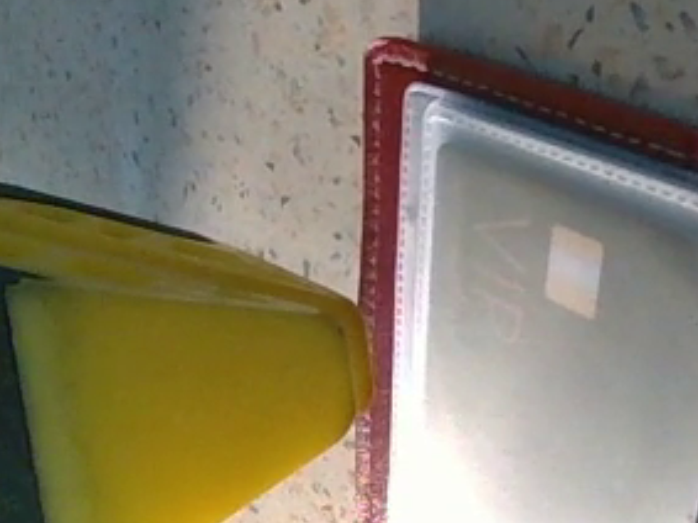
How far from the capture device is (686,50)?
0.367 feet

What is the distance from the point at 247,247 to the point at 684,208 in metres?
0.12

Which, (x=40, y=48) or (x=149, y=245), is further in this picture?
(x=40, y=48)

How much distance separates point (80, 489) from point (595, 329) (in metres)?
0.06

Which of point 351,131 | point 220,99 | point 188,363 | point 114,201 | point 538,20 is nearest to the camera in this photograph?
point 188,363

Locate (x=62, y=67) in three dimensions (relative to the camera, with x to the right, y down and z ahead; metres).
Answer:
(-0.077, -0.052, 0.270)

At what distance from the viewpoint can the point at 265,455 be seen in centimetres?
11.2

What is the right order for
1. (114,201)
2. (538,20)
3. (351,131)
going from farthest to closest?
(114,201)
(351,131)
(538,20)

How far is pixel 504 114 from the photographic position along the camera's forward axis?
0.13m

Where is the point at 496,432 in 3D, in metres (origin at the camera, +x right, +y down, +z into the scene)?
(0.023, 0.026, 0.145)

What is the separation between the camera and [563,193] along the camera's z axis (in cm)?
12.0

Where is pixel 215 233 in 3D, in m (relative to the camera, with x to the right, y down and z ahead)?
(-0.030, -0.006, 0.224)

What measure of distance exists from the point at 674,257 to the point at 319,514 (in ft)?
0.44

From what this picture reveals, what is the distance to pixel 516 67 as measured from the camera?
135mm

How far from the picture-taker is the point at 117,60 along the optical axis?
0.24m

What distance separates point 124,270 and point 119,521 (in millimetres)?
28

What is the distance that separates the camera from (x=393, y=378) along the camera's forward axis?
0.17 meters

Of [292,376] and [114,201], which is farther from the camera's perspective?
[114,201]

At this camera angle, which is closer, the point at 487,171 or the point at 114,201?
the point at 487,171

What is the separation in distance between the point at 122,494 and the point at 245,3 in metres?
0.11

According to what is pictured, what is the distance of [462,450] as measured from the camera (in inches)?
6.06

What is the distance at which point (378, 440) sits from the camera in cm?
17.9

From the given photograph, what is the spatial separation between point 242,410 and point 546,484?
0.05 meters
